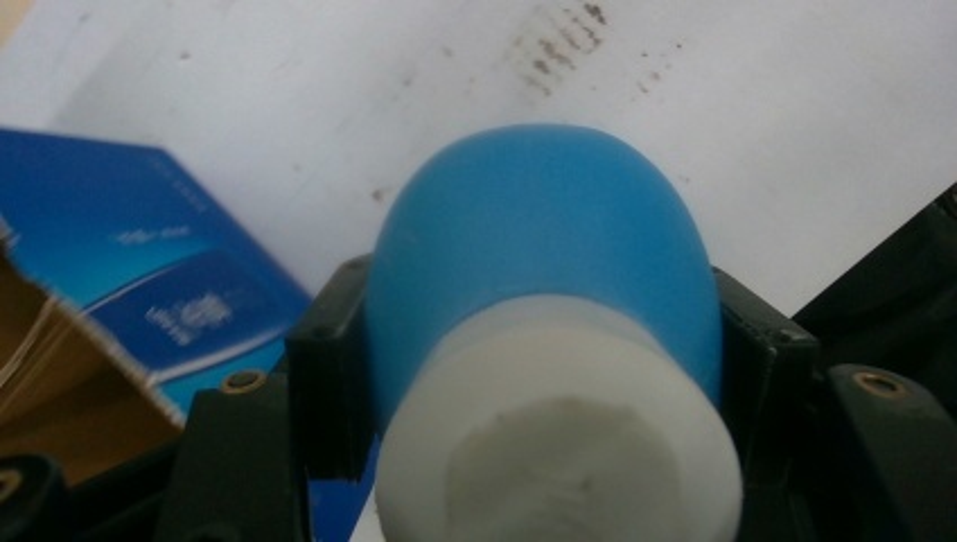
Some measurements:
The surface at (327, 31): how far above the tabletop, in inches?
approximately 0.0in

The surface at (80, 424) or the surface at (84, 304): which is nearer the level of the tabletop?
the surface at (80, 424)

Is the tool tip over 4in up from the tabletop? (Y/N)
Y

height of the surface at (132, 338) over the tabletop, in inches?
approximately 6.0in

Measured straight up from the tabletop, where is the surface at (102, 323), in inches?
approximately 6.2in

